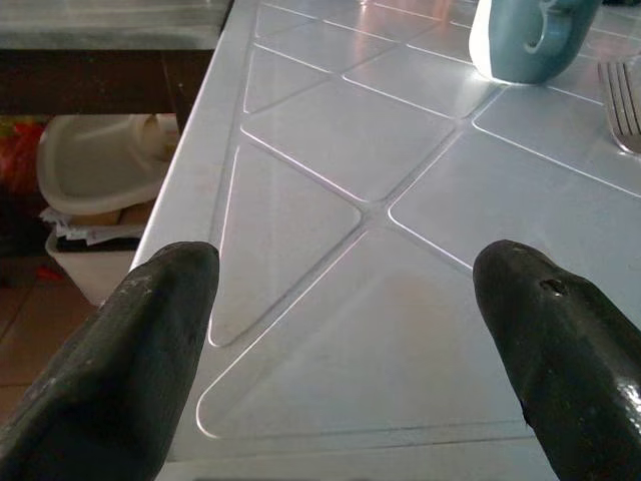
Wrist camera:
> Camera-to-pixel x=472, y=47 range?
Close to 307 mm.
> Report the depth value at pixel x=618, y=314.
I'd estimate 65 mm.
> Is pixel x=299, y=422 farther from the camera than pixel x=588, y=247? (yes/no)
no
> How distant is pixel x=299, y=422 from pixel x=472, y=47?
Looks like 302 mm.
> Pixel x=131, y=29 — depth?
Close to 383 mm.
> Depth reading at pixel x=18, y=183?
It's about 1002 mm away.
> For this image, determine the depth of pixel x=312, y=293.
141 mm, roughly.
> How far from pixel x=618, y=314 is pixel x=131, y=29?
Just about 444 mm.
